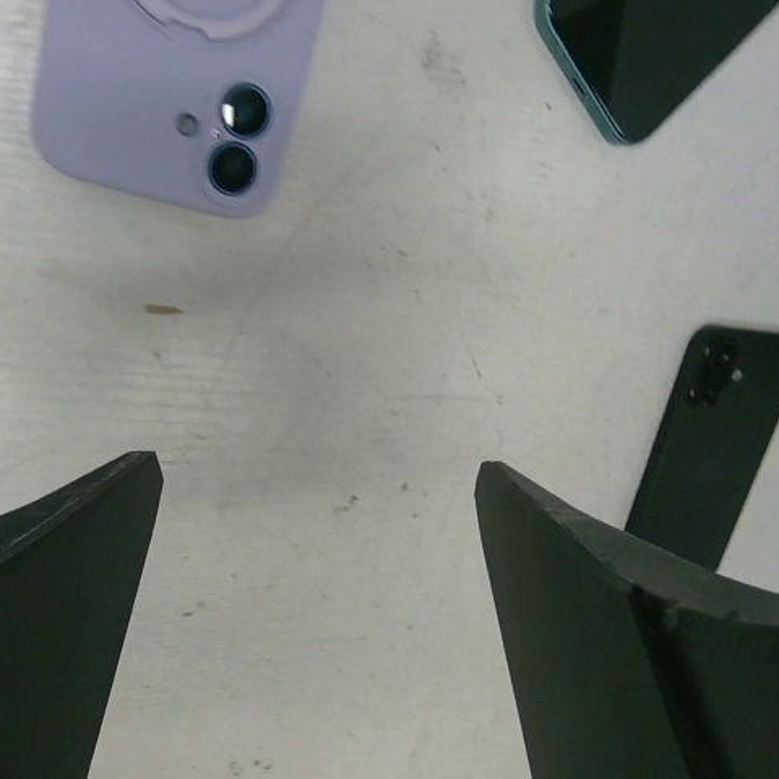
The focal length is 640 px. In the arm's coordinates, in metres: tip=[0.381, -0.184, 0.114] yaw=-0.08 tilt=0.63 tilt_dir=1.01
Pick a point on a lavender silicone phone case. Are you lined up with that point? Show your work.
Lavender silicone phone case: pixel (130, 65)
Where the gripper would land, going straight down: (243, 358)
Offset right in the picture: about -0.032 m
Offset up in the picture: about 0.096 m
Picture right, in the arm's axes = (cos(yaw), sin(yaw)) = (cos(-0.08), sin(-0.08)) = (0.997, -0.080)
Picture up, in the arm's axes = (-sin(yaw), cos(yaw)) = (0.080, 0.997)
Move = offset right * picture right + offset up * picture up = -0.032 * (0.997, -0.080) + 0.096 * (0.080, 0.997) = (-0.024, 0.098) m
New position = tip + move = (0.381, -0.184) + (-0.024, 0.098) = (0.357, -0.086) m
Distance to move = sqrt((-0.024)^2 + 0.098^2) = 0.101 m
Lined up (within 0.02 m)? 0.101 >= 0.02, so no
